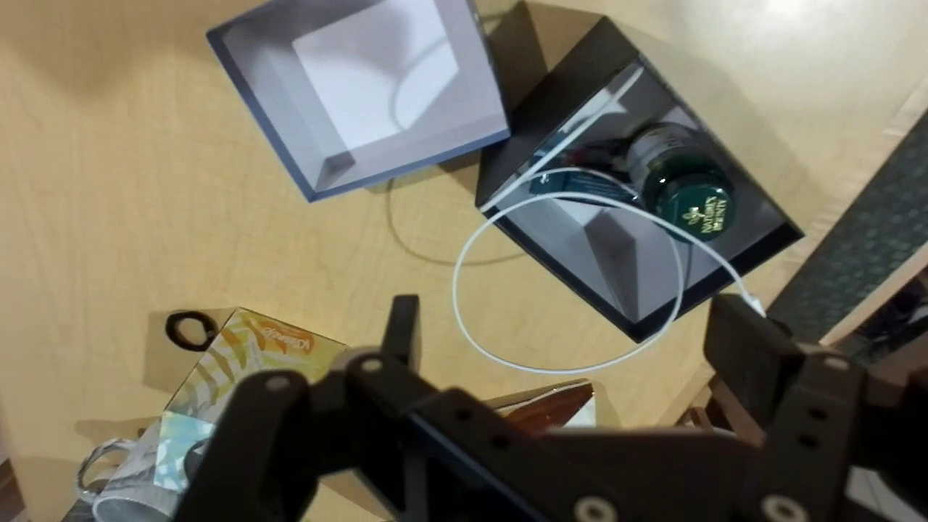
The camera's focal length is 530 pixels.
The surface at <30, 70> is 0 inches above the table.
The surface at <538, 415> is 1 inch above the table.
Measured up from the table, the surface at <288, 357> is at 2 inches.
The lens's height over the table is 15 inches.
